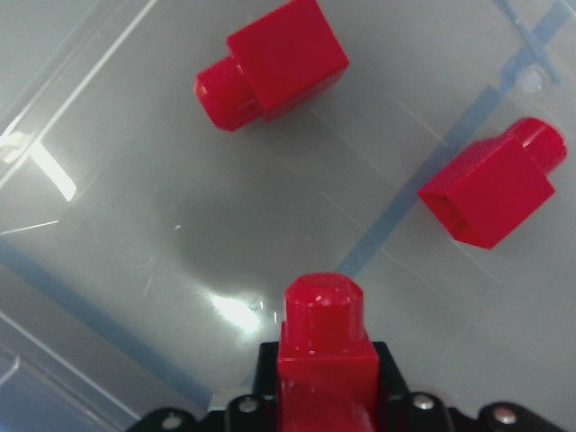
Input: Is point (166, 376) nearer than 400 millimetres to the camera or not? (yes/no)
Output: yes
Input: How far from the camera would you say point (513, 392) is, in mm?
Output: 217 millimetres
Input: Tell me which of point (471, 390) and point (301, 82) sits nearer to the lens.
Output: point (301, 82)
Input: Say the depth of point (69, 25). [mm]
Output: 185 millimetres
Input: How far off is point (114, 236) from whoever took this picture, in mm?
Output: 196 millimetres
Input: Depth of point (185, 335) from the viewer, in mm?
Output: 203 millimetres
